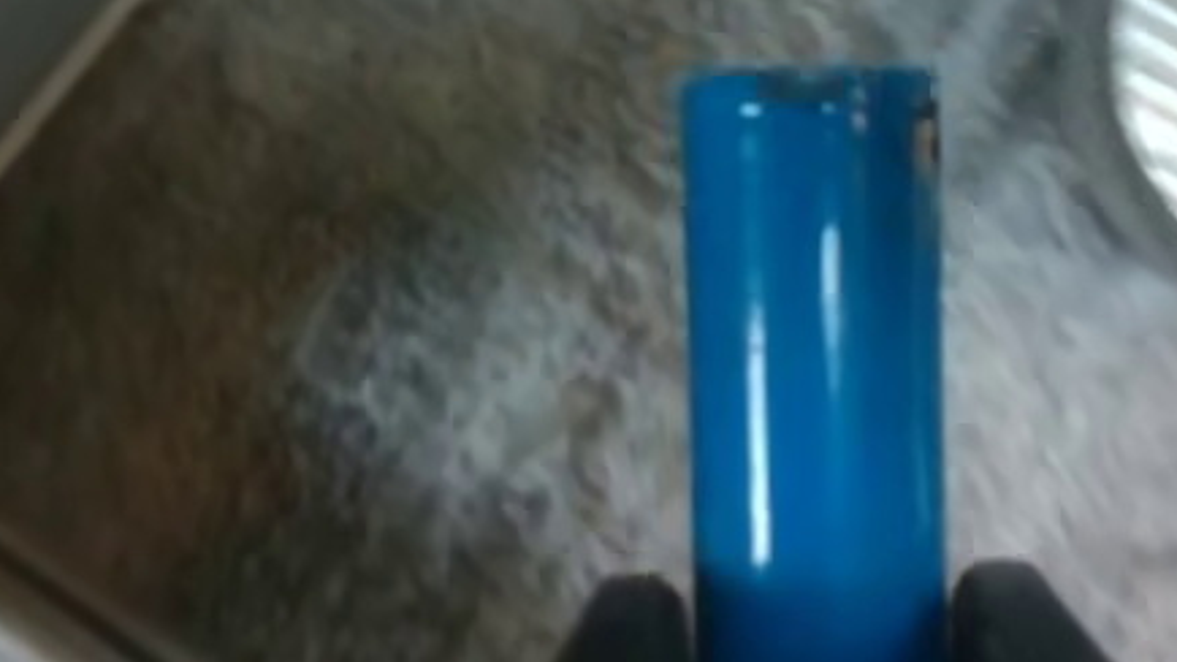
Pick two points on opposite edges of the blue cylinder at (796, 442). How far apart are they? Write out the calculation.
Actual span ≈ 1.4 cm
Opposite edges: (694, 445), (940, 439)
Span in the image = √((940 - 694)² + (445 - 439)²) = 246 px
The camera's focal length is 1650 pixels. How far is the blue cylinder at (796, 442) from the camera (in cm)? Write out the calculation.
Distance = focal length · actual span / span in the image = 1650 · 1.4 / 246 = 9.4 cm
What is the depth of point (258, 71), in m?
0.162
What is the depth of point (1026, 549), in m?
0.165
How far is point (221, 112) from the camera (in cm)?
16.2
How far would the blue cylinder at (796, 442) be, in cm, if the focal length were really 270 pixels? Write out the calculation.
Distance = focal length · actual span / span in the image = 270 · 1.4 / 246 = 1.5 cm
